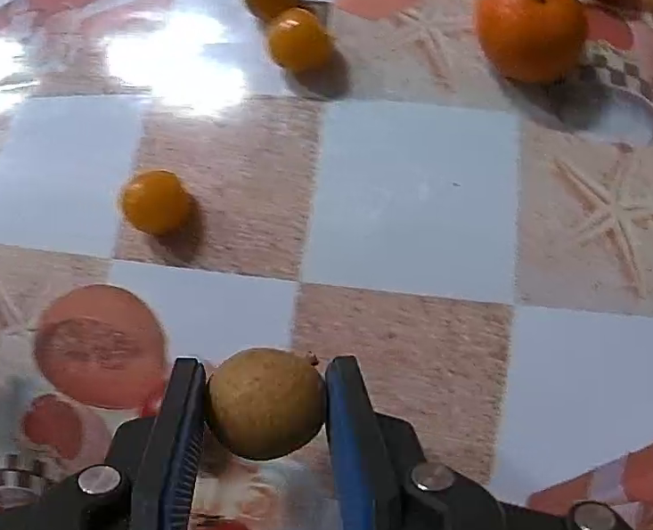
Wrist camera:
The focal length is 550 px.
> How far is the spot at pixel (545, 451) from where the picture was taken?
Its depth is about 0.147 meters.
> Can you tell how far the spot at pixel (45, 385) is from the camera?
Roughly 0.169 meters from the viewpoint.
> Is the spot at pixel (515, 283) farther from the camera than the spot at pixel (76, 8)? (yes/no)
No.
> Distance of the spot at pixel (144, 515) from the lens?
I'd estimate 0.069 meters.
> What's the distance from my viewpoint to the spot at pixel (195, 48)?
0.190 meters, roughly.
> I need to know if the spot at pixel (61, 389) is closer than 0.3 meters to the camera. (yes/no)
Yes.
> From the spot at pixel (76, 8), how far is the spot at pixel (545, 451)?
Looks like 0.248 meters.
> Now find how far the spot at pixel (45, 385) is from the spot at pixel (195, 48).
It's about 0.135 meters.
